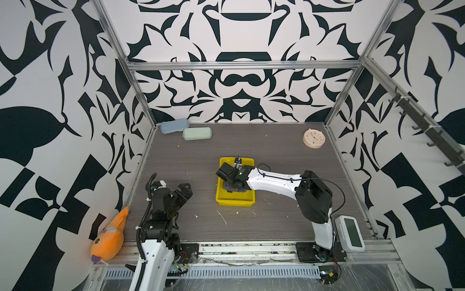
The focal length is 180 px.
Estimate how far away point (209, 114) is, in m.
1.225
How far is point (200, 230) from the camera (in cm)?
82.0
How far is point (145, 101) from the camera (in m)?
1.129
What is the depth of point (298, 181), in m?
0.521
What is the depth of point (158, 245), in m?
0.532
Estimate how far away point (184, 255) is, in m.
0.737
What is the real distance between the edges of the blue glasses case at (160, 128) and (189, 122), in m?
0.184
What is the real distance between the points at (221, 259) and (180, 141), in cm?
69.2
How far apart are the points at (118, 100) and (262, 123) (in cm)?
86.2
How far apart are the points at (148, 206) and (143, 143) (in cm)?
67.4
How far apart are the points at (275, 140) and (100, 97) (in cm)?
92.1
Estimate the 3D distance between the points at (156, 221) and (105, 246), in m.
0.295
